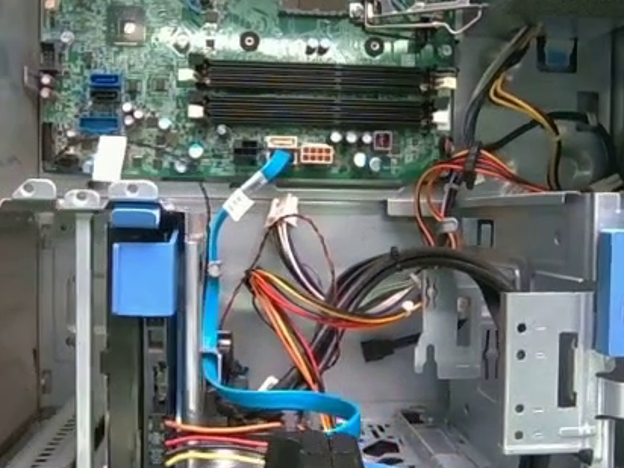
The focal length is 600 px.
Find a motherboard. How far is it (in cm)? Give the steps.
Location: (243, 8)
Endpoints: (43, 12), (446, 21)
Size in pixels = √((446 − 43)² + (21 − 12)²) = 403 px
Actual size ≈ 23.4 cm
Depth = focal length × actual size ÷ size in pixels = 600 × 23.4 ÷ 403 = 34.8 cm
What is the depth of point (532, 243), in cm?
27.1
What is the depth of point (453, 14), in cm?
34.6
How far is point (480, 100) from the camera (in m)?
0.35
